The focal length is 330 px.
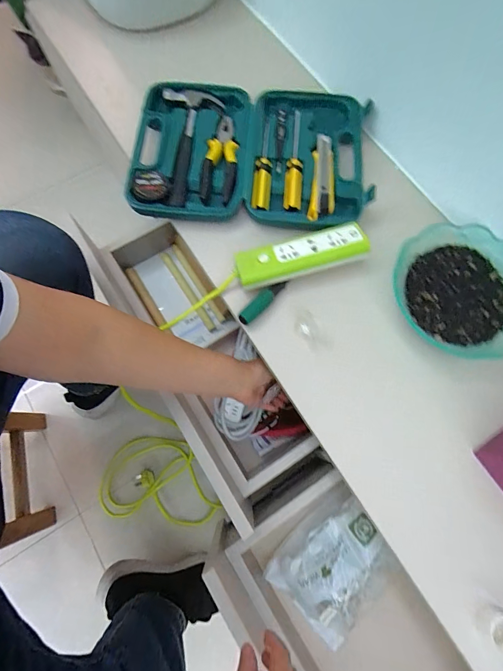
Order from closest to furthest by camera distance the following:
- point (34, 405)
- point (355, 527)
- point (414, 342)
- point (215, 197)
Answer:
point (414, 342)
point (215, 197)
point (355, 527)
point (34, 405)

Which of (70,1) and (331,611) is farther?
(70,1)

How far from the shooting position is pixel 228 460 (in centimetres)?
52.4

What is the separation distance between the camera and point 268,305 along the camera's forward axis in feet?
1.456

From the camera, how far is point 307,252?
442 mm

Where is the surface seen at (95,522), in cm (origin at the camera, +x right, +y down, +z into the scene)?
(-32.7, 39.1, 69.0)

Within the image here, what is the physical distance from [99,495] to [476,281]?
2.592ft

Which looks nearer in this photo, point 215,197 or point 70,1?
point 215,197

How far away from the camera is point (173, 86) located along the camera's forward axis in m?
0.559

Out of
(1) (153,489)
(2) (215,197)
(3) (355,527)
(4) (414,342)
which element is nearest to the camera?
(4) (414,342)

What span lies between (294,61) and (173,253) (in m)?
0.471

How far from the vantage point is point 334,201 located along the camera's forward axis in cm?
49.5

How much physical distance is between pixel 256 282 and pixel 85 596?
745 mm

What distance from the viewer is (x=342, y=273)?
44.5 cm

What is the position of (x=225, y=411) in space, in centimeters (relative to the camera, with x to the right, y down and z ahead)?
(-4.7, 13.9, 60.0)

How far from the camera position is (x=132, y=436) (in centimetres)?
76.5

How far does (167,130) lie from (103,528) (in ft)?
2.536

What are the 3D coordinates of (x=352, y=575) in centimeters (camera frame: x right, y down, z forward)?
(16.4, 38.9, 53.4)

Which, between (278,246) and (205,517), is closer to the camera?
(278,246)

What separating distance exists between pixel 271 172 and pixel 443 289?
0.993 ft

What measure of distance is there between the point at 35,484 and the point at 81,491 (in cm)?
10.4

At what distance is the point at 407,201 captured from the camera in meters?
0.530

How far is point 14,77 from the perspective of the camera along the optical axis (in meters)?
1.250
